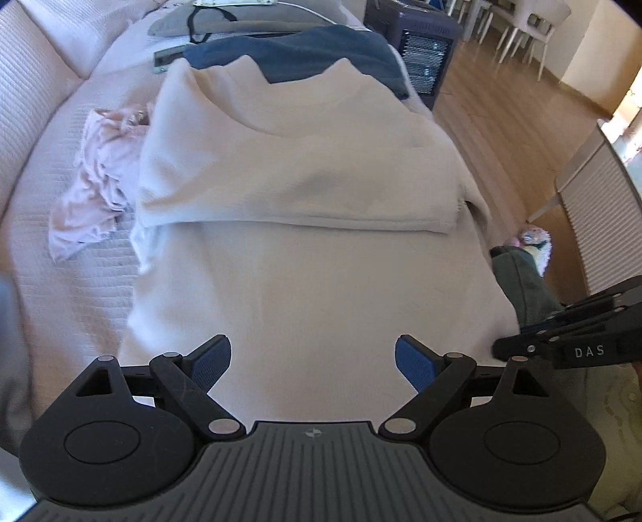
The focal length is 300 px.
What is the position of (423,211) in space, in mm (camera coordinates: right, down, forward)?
(96, -51, 246)

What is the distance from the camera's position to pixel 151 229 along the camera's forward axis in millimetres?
222

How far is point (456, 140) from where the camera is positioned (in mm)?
969

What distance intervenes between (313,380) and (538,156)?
1492 millimetres

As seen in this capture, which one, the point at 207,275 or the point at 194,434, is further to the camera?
the point at 207,275

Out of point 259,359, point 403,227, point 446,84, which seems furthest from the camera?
point 446,84

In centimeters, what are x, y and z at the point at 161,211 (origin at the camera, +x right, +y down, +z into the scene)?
(-11.9, -4.6, 21.1)

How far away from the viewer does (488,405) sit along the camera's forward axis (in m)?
0.061

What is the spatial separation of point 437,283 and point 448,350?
2.25 inches

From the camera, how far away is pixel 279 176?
22.7cm

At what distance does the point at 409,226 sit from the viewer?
25.1 centimetres

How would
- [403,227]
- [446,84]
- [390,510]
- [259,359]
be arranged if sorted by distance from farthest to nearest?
[446,84]
[403,227]
[259,359]
[390,510]

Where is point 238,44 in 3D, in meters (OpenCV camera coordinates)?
(-0.100, -0.302, 0.310)

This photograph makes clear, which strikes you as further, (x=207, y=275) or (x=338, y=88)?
(x=338, y=88)

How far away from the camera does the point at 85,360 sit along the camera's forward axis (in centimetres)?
19.9

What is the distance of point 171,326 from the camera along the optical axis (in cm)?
20.4

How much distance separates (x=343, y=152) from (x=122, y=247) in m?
0.226

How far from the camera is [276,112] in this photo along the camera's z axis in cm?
29.3

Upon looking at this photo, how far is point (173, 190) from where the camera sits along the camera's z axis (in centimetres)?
21.6

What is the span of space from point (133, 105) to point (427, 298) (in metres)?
0.439

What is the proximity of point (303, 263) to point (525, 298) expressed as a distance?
0.270 meters

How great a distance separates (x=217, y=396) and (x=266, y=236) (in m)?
0.130

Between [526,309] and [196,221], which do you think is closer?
[196,221]
